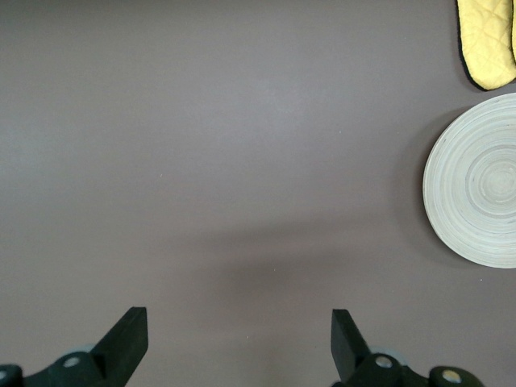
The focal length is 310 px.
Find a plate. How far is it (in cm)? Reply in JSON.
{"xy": [470, 169], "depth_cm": 54.4}
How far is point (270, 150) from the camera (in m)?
0.561
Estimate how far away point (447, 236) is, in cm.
55.3
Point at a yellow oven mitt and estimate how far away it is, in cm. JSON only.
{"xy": [484, 19], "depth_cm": 51.8}
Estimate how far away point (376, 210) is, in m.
0.567
